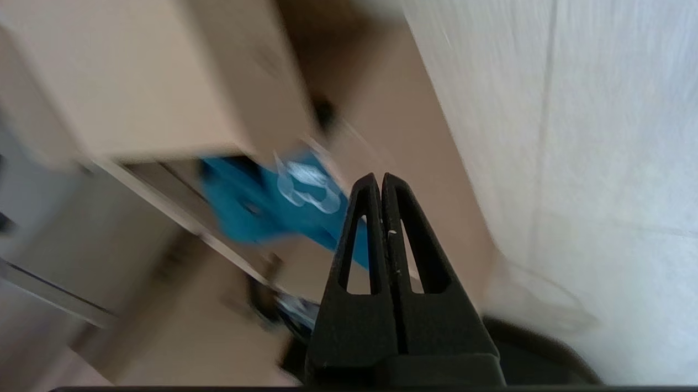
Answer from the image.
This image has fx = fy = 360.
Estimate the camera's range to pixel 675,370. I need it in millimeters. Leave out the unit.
460
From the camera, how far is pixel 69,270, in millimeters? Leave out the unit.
744
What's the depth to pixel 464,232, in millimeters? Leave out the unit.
358
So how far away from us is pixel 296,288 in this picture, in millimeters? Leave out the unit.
456
